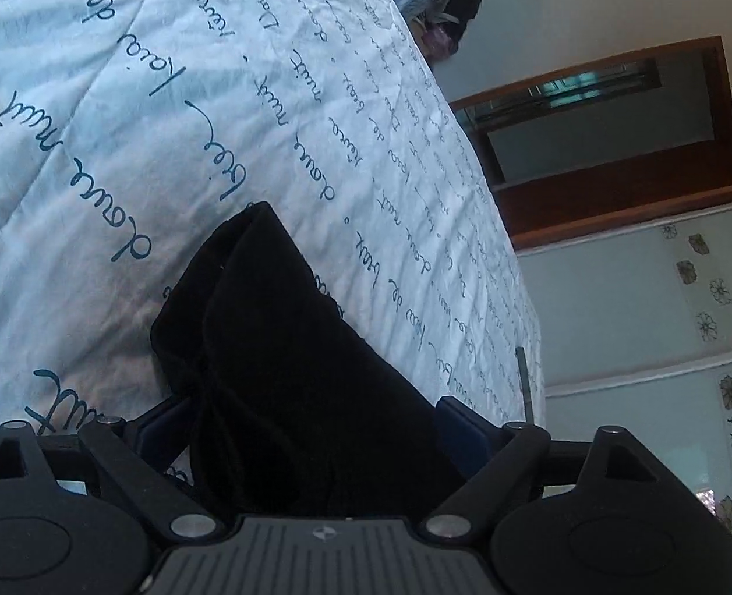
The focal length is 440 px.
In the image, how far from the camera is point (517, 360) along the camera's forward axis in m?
0.733

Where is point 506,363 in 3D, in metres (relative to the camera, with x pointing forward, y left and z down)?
(0.649, -0.221, 0.102)

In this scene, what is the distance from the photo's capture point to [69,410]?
116 millimetres

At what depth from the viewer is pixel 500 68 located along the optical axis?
222.5 centimetres

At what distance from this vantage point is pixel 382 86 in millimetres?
424

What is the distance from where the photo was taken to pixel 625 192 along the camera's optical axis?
2.214m

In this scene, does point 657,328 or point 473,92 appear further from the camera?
point 473,92

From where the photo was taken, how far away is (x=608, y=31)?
1.860m

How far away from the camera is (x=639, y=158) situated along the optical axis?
2.512m

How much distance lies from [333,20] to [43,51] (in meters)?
0.311

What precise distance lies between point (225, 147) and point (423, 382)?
0.812 ft

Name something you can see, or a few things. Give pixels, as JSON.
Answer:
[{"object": "folded black fabric pants", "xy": [282, 350]}]

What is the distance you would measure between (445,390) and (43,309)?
35.0 centimetres

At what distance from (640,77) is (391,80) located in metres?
4.045

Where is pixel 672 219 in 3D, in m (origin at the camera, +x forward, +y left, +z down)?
(1.470, -1.295, -0.323)

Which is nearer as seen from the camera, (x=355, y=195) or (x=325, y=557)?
(x=325, y=557)

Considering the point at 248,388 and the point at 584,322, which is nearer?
the point at 248,388

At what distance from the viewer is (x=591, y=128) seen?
3527 millimetres
